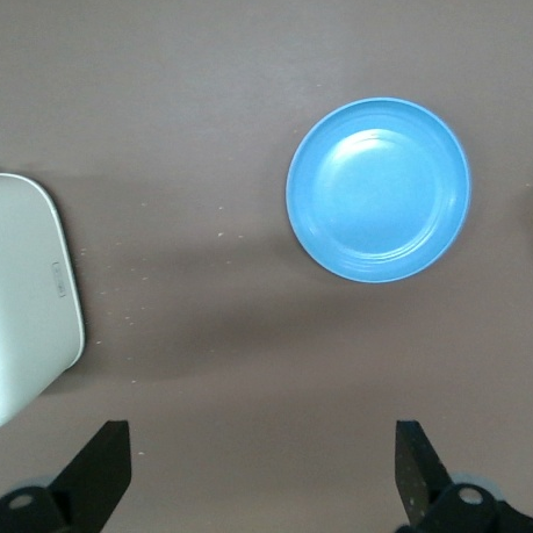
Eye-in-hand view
Operator: Is the white toaster on the left or right of the gripper as seen in the photo?
Robot: Left, as far as I can tell.
Operator: For the next grasp on the blue plate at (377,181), shift left or shift right?
Robot: Easy: right.
Operator: you need to point at the blue plate - up or down in your camera picture?
Robot: Nudge it up.
Operator: Moving forward 50 cm along where it's aimed, does the hand stay short of the white toaster? Return a boolean.
Robot: False
